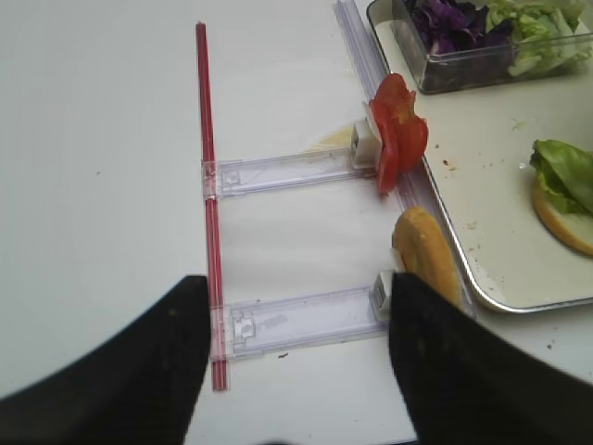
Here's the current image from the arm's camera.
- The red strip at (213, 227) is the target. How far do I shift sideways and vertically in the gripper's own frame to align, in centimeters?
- 6.1cm to the left / 7.0cm down
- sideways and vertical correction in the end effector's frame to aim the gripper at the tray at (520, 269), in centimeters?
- 15.2cm to the right / 8.6cm down
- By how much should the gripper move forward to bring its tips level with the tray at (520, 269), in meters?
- 0.169m
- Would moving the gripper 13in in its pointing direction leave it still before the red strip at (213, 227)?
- no
